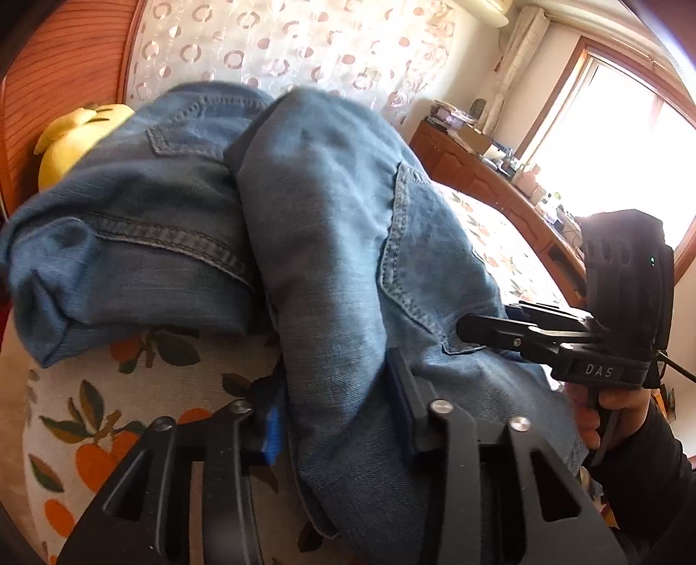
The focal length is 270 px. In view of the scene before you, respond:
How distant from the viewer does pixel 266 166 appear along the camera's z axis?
9.7cm

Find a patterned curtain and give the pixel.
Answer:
[279, 48]

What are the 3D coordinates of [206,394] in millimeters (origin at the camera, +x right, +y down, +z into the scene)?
(-59, 45, 101)

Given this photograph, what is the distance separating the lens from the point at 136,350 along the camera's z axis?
96mm

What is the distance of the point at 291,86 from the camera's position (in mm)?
1397

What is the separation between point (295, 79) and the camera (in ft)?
4.463

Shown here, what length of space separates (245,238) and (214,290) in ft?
0.088

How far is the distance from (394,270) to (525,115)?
7.022ft

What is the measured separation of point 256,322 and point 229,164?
7.9cm

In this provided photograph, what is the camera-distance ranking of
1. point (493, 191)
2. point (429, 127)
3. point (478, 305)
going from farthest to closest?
point (429, 127) → point (493, 191) → point (478, 305)

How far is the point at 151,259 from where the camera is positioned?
0.080 m

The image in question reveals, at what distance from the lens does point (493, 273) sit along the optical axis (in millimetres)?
283

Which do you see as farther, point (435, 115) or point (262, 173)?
point (435, 115)

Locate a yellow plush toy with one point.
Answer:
[74,144]

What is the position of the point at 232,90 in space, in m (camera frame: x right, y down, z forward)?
(-0.105, -0.195, 0.188)

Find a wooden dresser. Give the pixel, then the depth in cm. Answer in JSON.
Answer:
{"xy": [500, 183], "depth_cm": 128.3}

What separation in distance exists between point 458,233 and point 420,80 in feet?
6.861

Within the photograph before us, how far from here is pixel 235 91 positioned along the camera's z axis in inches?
7.42

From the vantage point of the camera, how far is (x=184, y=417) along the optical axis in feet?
0.295

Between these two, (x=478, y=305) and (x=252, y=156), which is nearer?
(x=252, y=156)
